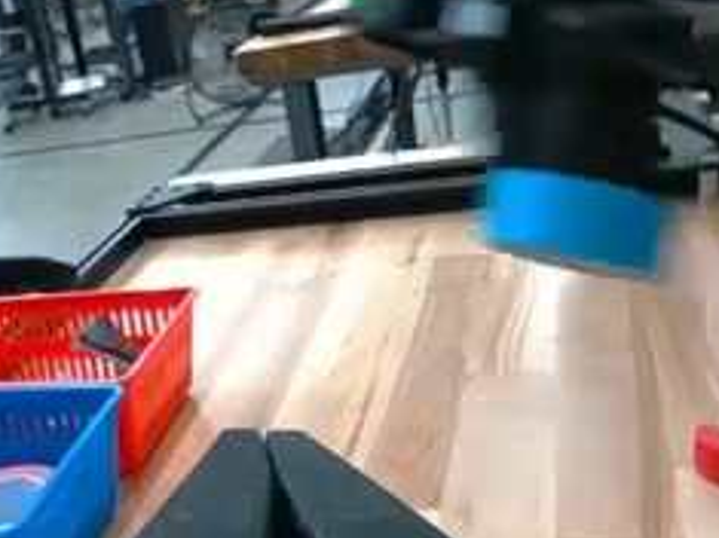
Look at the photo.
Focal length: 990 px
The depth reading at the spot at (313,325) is 60.7 cm.
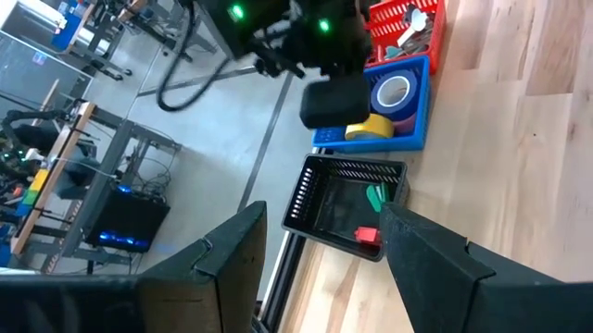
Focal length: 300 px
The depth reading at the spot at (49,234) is 266.0 cm.
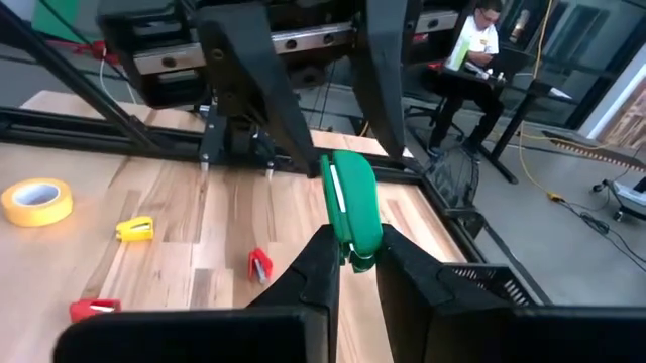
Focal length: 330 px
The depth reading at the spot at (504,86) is 239.0 cm.
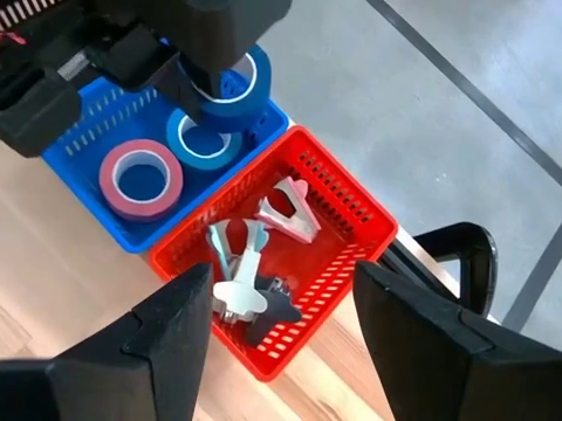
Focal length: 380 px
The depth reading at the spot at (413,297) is 8.2 cm.
